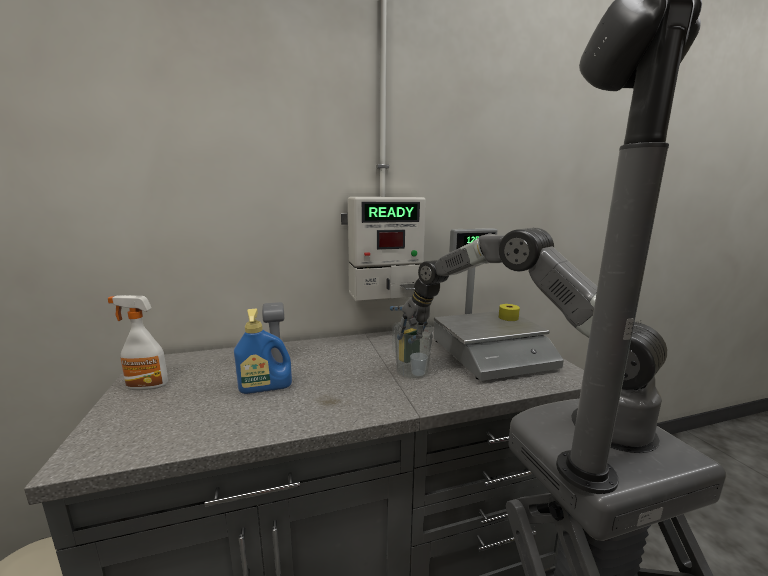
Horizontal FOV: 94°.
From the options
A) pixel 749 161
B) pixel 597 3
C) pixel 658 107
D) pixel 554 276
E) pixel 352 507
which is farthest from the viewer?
pixel 749 161

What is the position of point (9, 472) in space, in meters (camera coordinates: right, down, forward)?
(-1.253, 0.617, 1.196)

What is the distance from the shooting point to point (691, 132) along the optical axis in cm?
167.3

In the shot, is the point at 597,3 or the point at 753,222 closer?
the point at 597,3

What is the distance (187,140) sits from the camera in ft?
3.645

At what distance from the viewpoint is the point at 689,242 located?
184.6cm

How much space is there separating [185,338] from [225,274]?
26.8cm

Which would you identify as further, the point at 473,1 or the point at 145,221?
the point at 473,1

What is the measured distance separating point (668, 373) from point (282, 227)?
2260mm

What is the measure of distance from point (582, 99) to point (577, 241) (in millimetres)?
591

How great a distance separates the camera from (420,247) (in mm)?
1293

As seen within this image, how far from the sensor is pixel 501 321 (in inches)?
49.97

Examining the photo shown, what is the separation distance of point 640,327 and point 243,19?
1.326 meters

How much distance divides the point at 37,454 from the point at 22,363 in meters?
0.334

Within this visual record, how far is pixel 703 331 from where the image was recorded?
2.053 meters

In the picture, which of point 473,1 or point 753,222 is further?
point 753,222

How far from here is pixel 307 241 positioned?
1.291 metres

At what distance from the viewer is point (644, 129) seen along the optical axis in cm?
44.3

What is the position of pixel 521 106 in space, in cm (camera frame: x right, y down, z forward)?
(53.9, -71.1, 140.0)

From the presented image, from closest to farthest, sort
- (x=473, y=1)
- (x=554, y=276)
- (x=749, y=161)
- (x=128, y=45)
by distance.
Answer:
(x=554, y=276)
(x=128, y=45)
(x=473, y=1)
(x=749, y=161)

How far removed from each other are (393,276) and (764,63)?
2089mm

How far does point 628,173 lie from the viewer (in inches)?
18.09

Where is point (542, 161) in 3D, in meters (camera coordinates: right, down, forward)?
(0.659, -0.526, 1.485)
